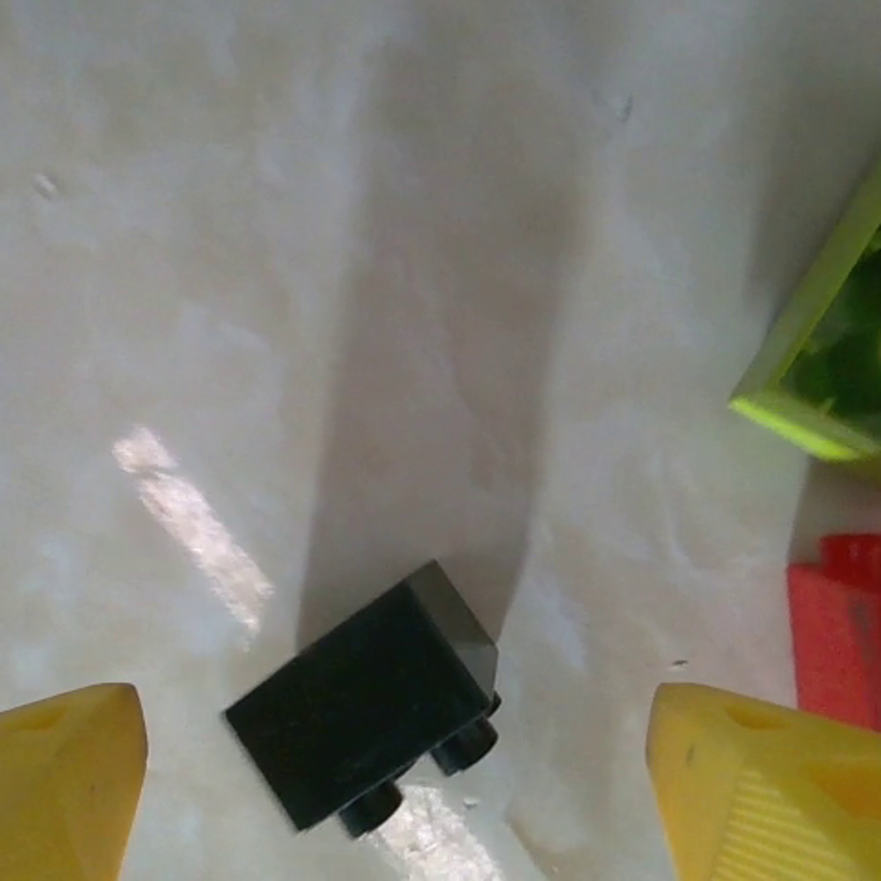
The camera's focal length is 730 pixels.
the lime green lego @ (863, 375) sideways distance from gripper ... right 6.3cm
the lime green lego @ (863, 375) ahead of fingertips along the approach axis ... 2.2cm
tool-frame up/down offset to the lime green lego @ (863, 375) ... up 3.9cm
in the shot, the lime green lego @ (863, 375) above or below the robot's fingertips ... above
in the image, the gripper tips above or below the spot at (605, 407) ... below
